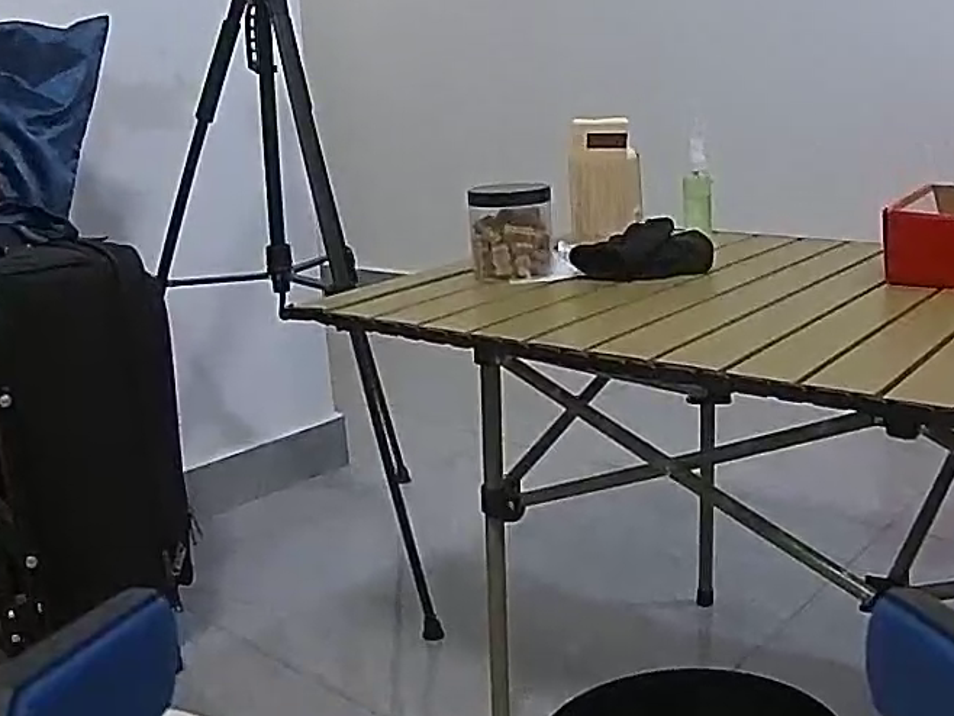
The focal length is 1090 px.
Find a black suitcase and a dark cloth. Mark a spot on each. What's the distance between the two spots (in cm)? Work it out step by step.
Black suitcase: at (73, 421), depth ≈ 116.6 cm
Dark cloth: at (641, 250), depth ≈ 107.2 cm
Difference across the image ≈ 65.9 cm
Depth difference = 116.6 − 107.2 = 9.4 cm
Straight-line distance = √(difference across the image² + depth difference²) = √(65.9² + 9.4²) = 66.6 cm
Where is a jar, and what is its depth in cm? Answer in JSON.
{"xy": [511, 232], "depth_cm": 110.5}
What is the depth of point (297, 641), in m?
1.377
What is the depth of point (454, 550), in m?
1.635
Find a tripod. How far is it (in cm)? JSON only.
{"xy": [310, 136], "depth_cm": 158.1}
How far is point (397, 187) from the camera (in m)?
3.292
